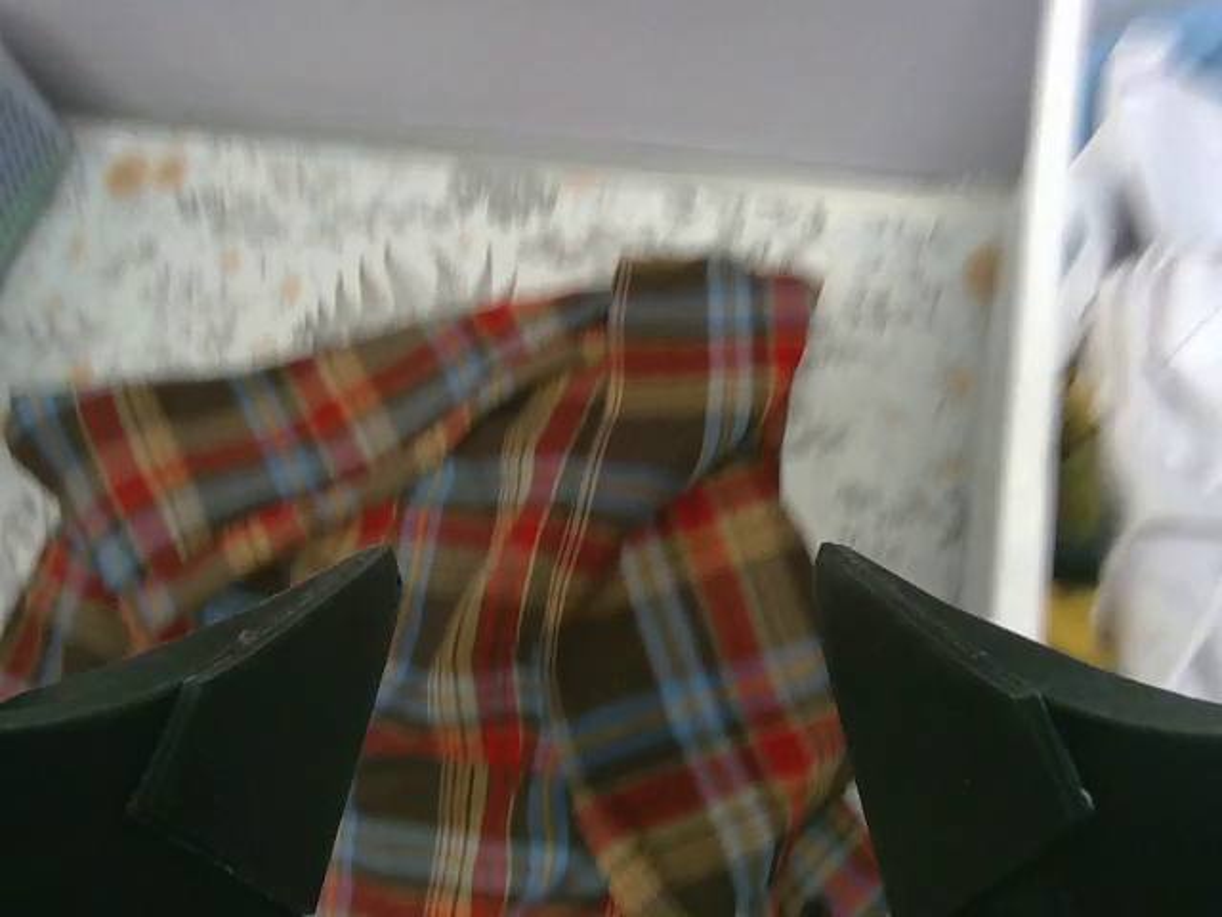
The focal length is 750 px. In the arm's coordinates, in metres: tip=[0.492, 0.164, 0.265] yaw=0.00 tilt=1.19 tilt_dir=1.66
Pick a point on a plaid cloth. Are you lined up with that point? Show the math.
Plaid cloth: pixel (604, 734)
Where the gripper would land, going straight down: (701, 642)
Offset right in the picture ≈ -0.041 m
Offset up in the picture ≈ -0.039 m
Picture right, in the arm's axes = (cos(yaw), sin(yaw)) = (cos(0.00), sin(0.00)) = (1.000, 0.000)
Picture up, in the arm's axes = (-sin(yaw), cos(yaw)) = (0.000, 1.000)
Move = offset right · picture right + offset up · picture up = -0.041 · (1.000, 0.000) + (-0.039) · (0.000, 1.000) = (-0.041, -0.039) m
Goal = tip + move = (0.492, 0.164) + (-0.041, -0.039) = (0.451, 0.125) m
Distance to move = √((-0.041)² + (-0.039)²) = 0.057 m
Lined up (within 0.02 m)? 0.057 ≥ 0.02, so no
